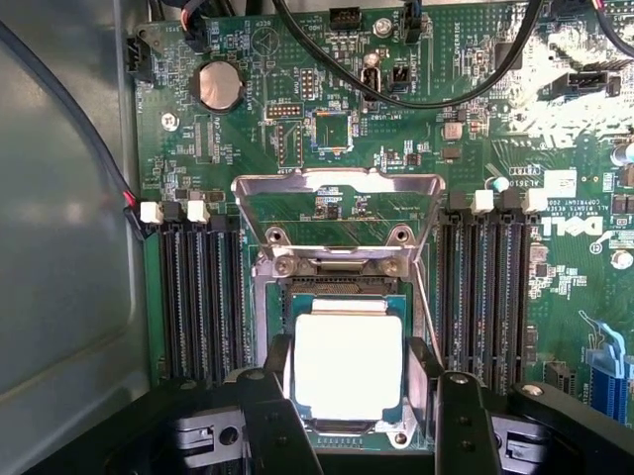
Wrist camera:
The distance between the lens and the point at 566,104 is 16.2 cm.
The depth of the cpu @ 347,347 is 14.0 cm.
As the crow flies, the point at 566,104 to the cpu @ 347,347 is 13.6 cm.
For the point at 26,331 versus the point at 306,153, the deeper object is the point at 306,153.
